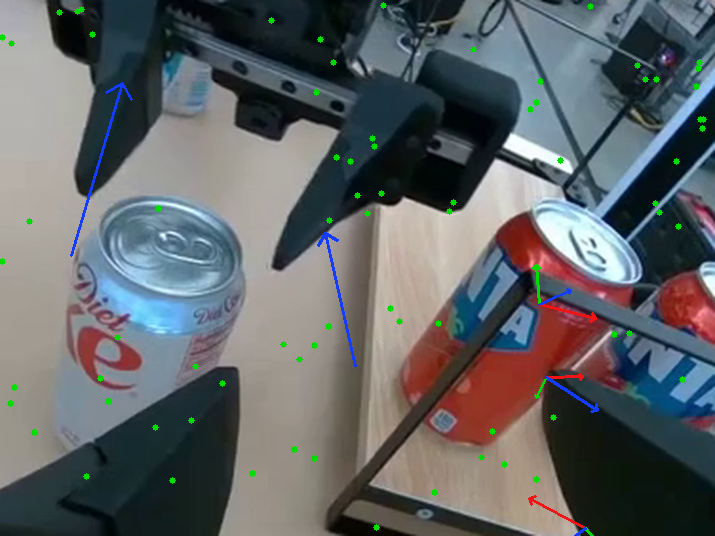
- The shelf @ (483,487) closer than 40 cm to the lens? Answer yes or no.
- yes
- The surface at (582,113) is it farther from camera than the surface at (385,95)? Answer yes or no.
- yes
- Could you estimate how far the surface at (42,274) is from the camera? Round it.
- around 36 cm
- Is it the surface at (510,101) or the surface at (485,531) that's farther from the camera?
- the surface at (485,531)
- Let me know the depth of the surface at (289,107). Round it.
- around 25 cm
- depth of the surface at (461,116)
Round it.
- around 23 cm
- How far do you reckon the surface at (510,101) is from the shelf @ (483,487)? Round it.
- around 19 cm
